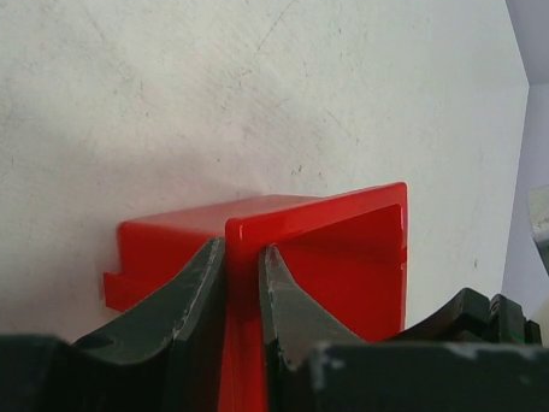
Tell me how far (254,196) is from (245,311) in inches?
5.05

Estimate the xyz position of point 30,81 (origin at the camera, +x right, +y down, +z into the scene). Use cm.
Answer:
(-8.5, -4.3, 16.0)

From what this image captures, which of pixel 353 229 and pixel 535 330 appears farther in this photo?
pixel 353 229

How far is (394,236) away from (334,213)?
7.2cm

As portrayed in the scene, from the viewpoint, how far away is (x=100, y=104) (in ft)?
0.60

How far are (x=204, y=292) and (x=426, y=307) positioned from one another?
444 millimetres

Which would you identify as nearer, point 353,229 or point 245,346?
point 245,346

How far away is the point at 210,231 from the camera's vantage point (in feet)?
0.52

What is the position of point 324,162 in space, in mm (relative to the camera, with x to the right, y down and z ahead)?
(33, -29, 319)

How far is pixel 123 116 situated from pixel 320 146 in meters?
0.15

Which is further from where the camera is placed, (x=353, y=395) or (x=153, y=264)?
(x=153, y=264)

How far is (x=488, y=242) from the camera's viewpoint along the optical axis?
695 millimetres

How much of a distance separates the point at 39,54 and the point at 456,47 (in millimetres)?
483

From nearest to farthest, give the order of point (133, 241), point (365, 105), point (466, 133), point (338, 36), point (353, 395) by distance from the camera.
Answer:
point (353, 395) → point (133, 241) → point (338, 36) → point (365, 105) → point (466, 133)

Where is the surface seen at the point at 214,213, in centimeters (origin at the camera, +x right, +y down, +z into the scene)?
(-2.6, 0.3, 20.4)

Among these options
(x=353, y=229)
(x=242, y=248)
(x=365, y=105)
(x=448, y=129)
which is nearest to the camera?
(x=242, y=248)

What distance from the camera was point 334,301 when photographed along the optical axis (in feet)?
0.85

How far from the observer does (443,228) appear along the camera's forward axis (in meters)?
0.53

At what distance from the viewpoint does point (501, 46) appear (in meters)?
0.69

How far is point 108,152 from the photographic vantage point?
187 millimetres

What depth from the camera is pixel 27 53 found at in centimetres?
15.9

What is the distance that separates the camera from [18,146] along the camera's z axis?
0.520ft

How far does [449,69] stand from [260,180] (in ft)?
1.12
